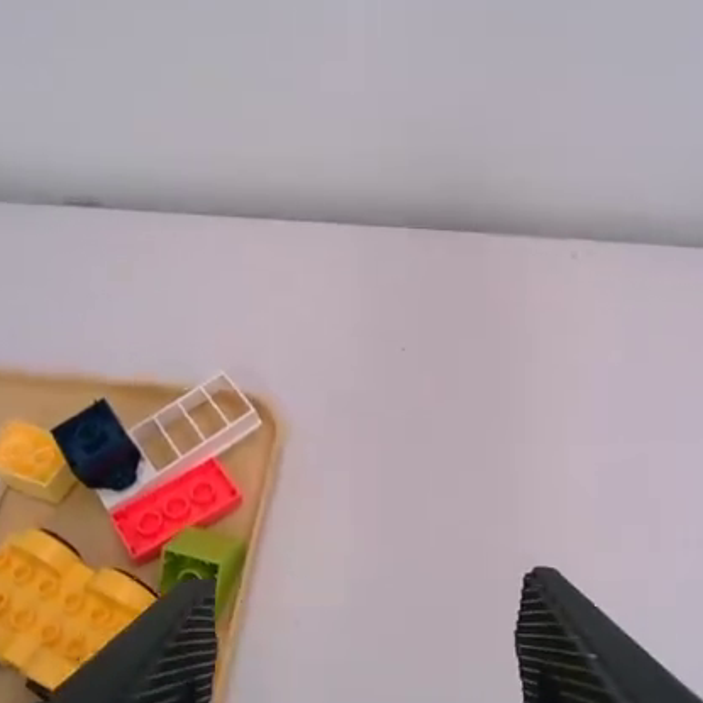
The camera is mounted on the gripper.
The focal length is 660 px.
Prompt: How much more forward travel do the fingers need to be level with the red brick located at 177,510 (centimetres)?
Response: Moving straight along its axis, the tool tip reaches the level of the red brick located at 177,510 after 21.3 centimetres.

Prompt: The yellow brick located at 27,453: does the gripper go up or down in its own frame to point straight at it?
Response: In gripper coordinates, pointing straight at the yellow brick located at 27,453 requires the gripper to move down.

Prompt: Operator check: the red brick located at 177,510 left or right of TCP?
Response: To grasp the red brick located at 177,510, the jaws have to slide left.

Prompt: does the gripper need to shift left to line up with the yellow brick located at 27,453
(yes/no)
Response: yes

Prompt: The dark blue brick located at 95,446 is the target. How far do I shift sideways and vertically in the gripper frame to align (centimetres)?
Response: In the end effector's frame, pointing the fingers straight at the dark blue brick located at 95,446 calls for a shift of 13.8 centimetres to the left and 11.0 centimetres down.

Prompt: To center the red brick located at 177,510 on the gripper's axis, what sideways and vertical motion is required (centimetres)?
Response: The in-plane displacement from the gripper axis to the red brick located at 177,510 amounts to 10.1 centimetres to the left and 15.1 centimetres down.

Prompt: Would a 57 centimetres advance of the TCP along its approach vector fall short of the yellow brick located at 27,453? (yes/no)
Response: no

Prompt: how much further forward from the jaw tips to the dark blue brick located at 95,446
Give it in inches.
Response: The forward offset of the dark blue brick located at 95,446 from the gripper's fingertips along the gripper's pointing direction is 8.4 inches.

